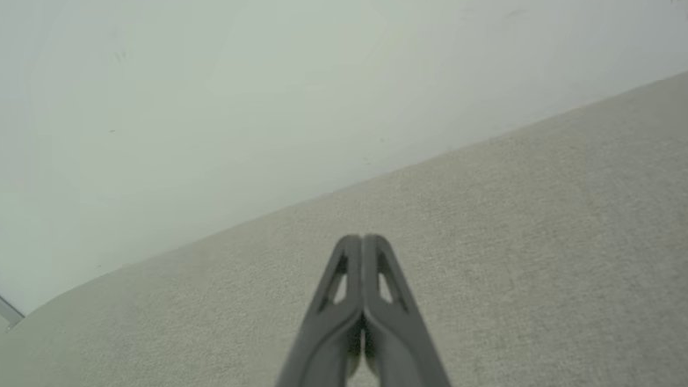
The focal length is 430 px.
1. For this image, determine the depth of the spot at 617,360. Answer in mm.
I'd say 202 millimetres.
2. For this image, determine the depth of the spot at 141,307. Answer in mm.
I'd say 486 millimetres.
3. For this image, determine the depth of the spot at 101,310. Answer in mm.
I'd say 536 millimetres.
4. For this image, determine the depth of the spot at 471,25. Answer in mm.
I'd say 591 millimetres.
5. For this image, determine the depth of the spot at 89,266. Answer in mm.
I'd say 947 millimetres.
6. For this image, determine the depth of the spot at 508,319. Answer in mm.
I'd say 248 millimetres.
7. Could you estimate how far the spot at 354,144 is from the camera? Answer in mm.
703 millimetres or so.
